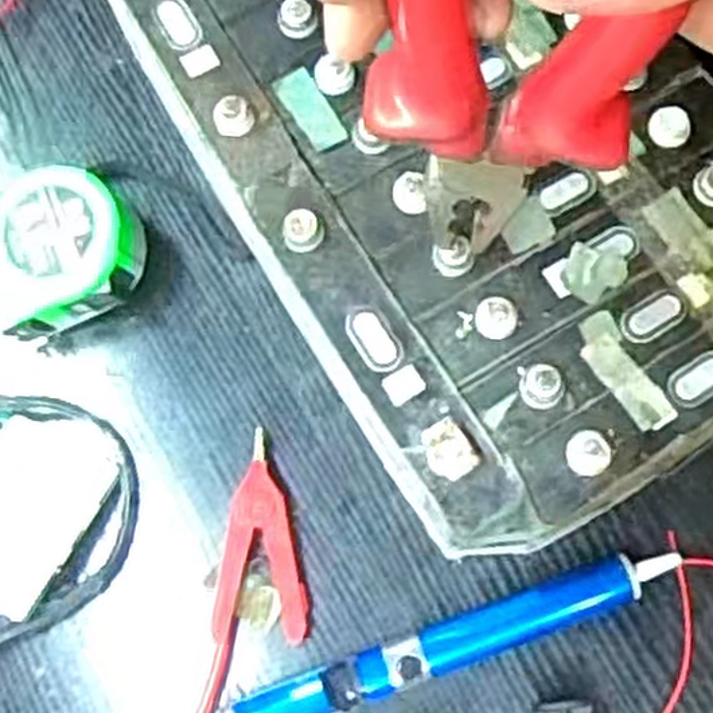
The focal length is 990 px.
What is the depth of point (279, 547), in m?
0.406
